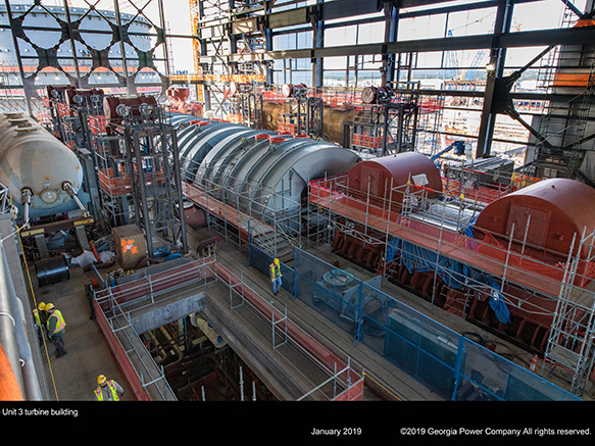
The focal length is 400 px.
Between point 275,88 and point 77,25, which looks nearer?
point 77,25

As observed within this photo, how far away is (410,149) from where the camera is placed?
24986mm

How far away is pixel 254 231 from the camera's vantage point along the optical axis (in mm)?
15837

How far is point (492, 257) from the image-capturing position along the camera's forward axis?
36.2 feet

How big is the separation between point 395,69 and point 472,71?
3107cm

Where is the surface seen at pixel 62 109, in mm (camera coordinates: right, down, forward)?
(-14229, -6863, 23869)

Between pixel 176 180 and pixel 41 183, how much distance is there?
4.68 metres

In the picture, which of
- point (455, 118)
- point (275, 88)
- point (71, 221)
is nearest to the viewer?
point (71, 221)

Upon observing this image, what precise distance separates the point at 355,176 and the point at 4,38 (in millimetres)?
36084

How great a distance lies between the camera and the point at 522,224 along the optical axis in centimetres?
1101

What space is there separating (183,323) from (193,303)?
67.3 inches

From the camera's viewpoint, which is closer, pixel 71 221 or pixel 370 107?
pixel 71 221

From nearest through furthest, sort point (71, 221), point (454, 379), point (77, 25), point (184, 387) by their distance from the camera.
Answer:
point (454, 379) < point (184, 387) < point (71, 221) < point (77, 25)

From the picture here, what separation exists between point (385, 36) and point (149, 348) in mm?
24033

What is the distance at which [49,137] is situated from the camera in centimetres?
1569

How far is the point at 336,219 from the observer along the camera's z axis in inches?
677

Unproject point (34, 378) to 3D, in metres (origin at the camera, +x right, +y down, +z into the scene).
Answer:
(-1.21, 0.71, 1.81)

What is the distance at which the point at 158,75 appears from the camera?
40.1 meters

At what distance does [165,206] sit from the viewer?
15.5 m

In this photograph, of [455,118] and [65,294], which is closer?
[65,294]

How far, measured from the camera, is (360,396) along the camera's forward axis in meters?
9.22

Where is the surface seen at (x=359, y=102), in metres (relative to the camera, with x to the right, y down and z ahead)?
(4.88, -9.45, 31.38)

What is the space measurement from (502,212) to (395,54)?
20212 mm
